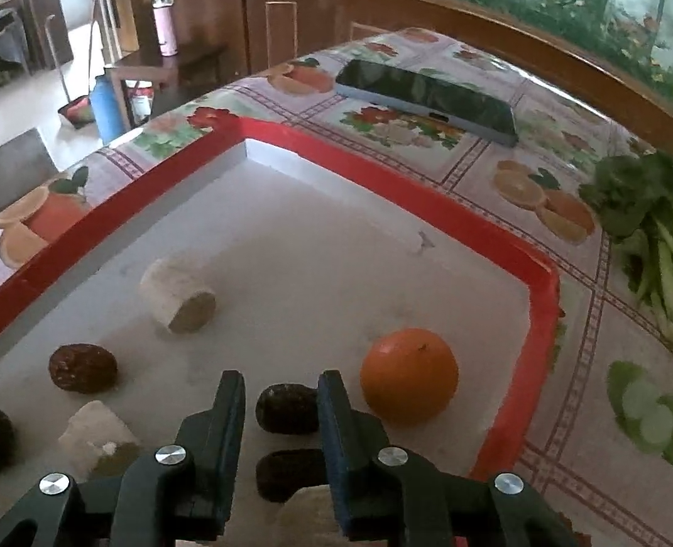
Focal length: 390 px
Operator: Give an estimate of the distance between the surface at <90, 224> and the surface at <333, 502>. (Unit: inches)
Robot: ~6.4 in
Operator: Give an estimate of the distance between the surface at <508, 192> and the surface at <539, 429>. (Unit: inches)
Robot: ~6.3 in
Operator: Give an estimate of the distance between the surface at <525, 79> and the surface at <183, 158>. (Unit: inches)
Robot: ~16.5 in
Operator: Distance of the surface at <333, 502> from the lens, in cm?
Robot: ~7.6 cm
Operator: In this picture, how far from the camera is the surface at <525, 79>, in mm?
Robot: ~395 mm
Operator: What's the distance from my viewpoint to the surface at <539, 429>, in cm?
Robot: ~14.3 cm
